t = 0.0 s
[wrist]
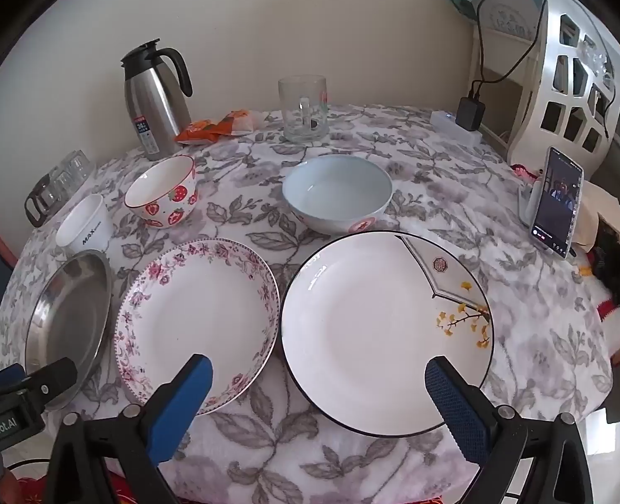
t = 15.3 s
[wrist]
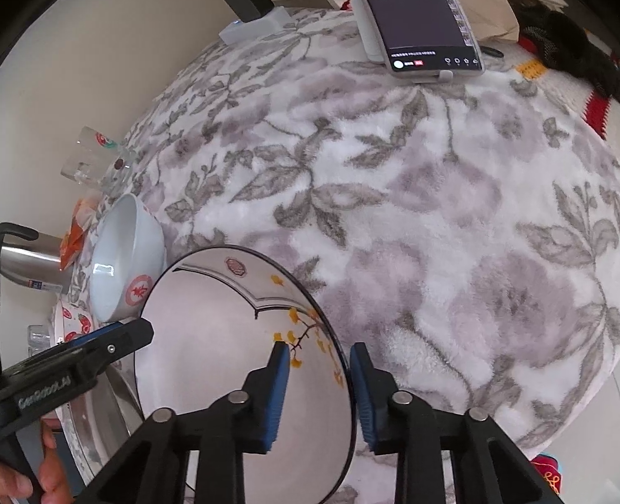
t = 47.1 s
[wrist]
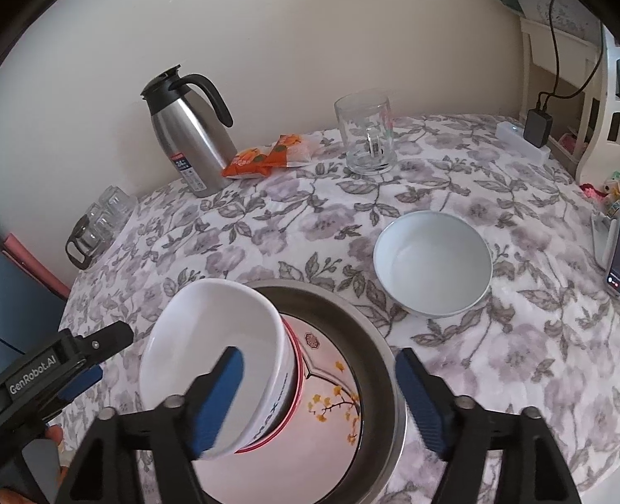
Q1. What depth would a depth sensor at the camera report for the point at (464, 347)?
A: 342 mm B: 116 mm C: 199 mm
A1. C

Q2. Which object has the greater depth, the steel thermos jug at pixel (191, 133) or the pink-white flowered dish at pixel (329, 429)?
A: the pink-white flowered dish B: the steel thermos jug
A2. B

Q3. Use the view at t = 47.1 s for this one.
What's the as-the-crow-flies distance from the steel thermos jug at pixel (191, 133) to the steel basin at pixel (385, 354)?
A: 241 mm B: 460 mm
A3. B

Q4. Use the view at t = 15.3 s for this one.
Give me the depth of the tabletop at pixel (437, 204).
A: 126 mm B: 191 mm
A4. A

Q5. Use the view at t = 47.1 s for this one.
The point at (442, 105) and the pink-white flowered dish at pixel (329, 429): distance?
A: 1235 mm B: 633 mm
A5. B

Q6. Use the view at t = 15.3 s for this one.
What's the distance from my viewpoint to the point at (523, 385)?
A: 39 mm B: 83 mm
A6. B

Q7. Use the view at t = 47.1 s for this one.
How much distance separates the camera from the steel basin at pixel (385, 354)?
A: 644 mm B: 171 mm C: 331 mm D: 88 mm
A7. B

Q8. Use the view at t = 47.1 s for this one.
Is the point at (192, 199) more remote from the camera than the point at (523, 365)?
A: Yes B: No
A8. A

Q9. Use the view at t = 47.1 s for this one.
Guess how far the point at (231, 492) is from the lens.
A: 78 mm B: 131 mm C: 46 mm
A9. B

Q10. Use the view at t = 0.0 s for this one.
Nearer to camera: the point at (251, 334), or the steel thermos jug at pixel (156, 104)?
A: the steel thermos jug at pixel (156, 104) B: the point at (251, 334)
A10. B

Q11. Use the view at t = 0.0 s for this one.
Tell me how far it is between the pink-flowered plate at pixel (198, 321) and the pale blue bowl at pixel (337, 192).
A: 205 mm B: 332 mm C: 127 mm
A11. A

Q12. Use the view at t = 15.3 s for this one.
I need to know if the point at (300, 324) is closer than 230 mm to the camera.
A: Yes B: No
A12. A

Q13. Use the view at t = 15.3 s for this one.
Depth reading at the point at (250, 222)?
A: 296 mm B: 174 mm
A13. B

